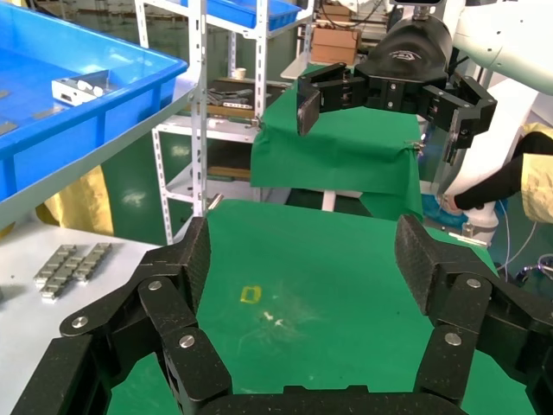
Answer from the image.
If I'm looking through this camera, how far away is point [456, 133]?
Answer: Around 26.3 cm.
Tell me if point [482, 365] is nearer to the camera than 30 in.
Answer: Yes.
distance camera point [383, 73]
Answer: Around 30.4 cm.
